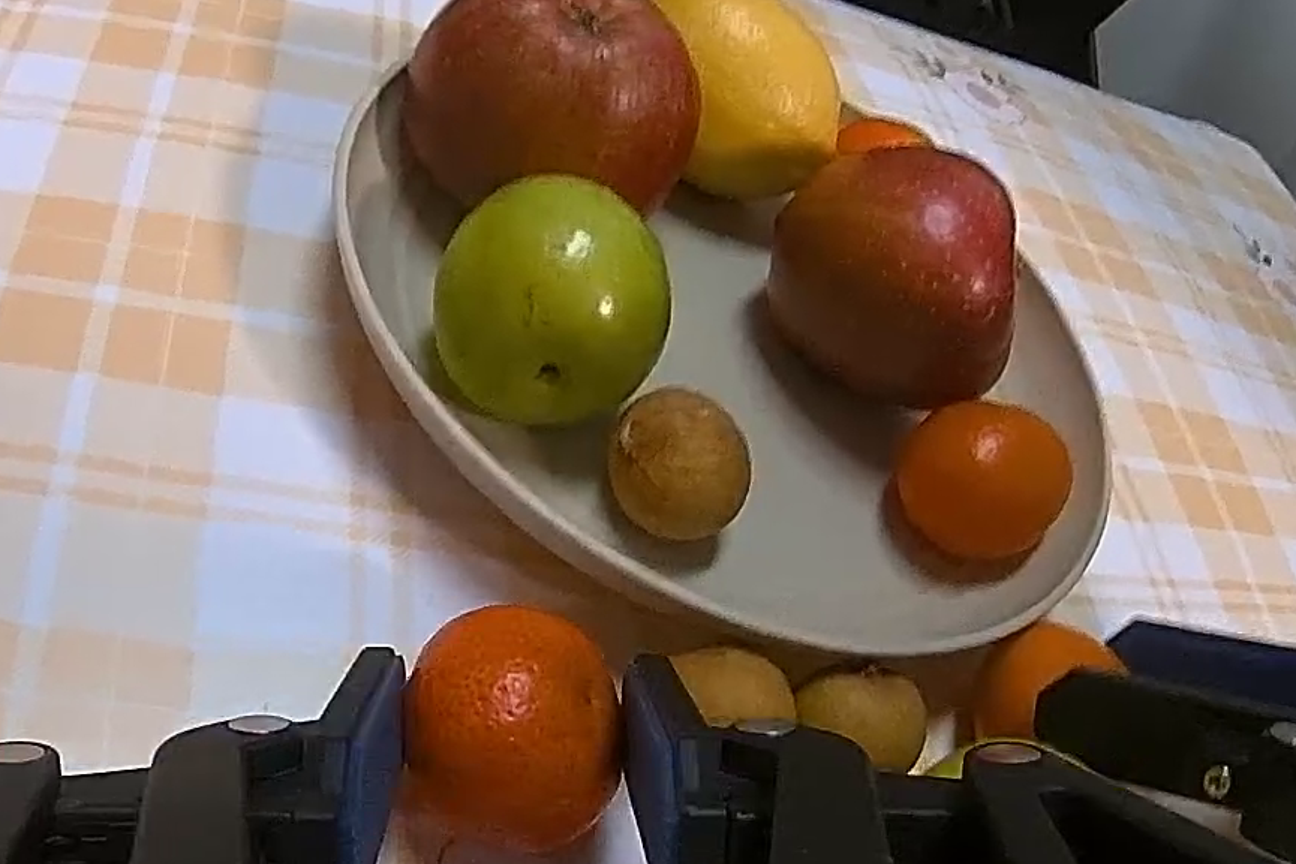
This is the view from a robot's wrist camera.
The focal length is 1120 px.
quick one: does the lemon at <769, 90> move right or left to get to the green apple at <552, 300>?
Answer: left
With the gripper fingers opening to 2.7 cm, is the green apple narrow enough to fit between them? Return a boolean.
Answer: false
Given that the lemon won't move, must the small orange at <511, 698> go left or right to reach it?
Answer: right
